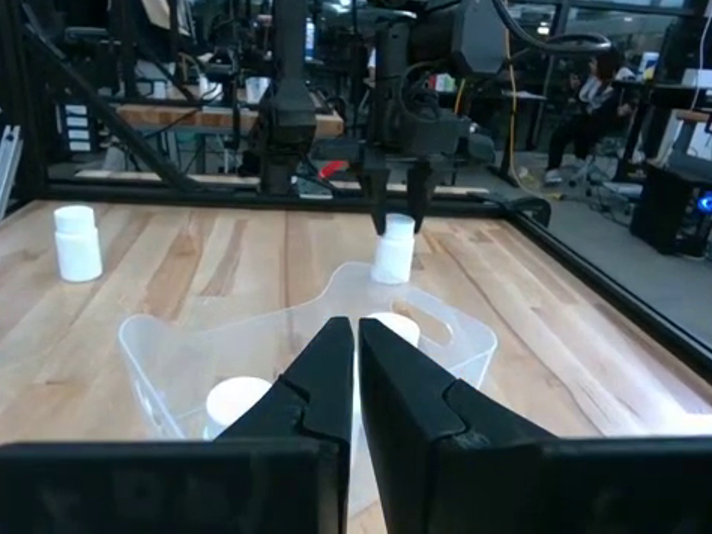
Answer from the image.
So how long's the bottle at pixel [75, 232] (centimetres)? Round it. Spell it out.
Eight centimetres
